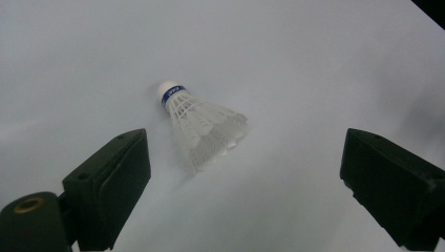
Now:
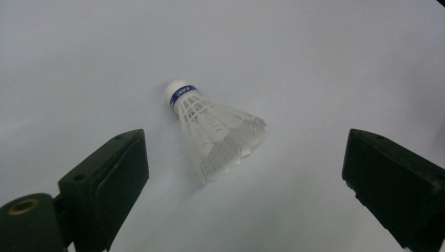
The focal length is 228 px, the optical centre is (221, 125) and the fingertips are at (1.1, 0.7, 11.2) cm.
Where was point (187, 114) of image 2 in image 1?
[177, 112]
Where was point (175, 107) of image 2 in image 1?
[167, 106]
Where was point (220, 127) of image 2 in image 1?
[206, 123]
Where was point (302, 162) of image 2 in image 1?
[284, 153]
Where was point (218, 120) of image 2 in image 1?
[204, 116]
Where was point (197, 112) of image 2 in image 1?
[186, 110]
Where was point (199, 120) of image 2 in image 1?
[188, 116]
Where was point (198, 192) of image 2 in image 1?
[189, 181]
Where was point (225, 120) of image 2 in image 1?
[210, 116]
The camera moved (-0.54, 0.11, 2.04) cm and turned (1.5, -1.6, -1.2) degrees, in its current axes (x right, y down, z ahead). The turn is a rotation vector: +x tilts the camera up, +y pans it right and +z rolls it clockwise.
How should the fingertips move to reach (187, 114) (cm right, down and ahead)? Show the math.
In image 1: (177, 112)
Lens distortion: small
Without the rotation = (177, 112) rotated by (-1.5, 1.6, 1.2) degrees = (184, 117)
Parallax in x = 184 - 187 = -3 px, too small to triangulate
Depth ~ 16.1 cm
Right of the camera = (x - centre x) * depth / focal length = (187 - 221) * 16.1 / 228 = -2.4 cm
Down from the camera = (y - centre y) * depth / focal length = (114 - 125) * 16.1 / 228 = -0.8 cm
From the fingertips = (right, down, depth) - fingertips = (-2.4, -0.8, 16.1) - (1.1, 0.7, 11.2) = (-3.5, -1.5, 4.9) cm
Between the fingers? no
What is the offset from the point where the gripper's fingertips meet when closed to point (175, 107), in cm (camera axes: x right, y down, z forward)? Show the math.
In image 1: (167, 106)
Lens distortion: small
Without the rotation = (167, 106) rotated by (-1.5, 1.6, 1.2) degrees = (174, 111)
Parallax in y = 111 - 107 = 4 px, too small to triangulate
Depth ~ 17.2 cm
Right of the camera = (x - centre x) * depth / focal length = (175 - 221) * 17.2 / 228 = -3.5 cm
Down from the camera = (y - centre y) * depth / focal length = (107 - 125) * 17.2 / 228 = -1.4 cm
From the fingertips = (right, down, depth) - fingertips = (-3.5, -1.4, 17.2) - (1.1, 0.7, 11.2) = (-4.6, -2.1, 6.0) cm
Between the fingers? no
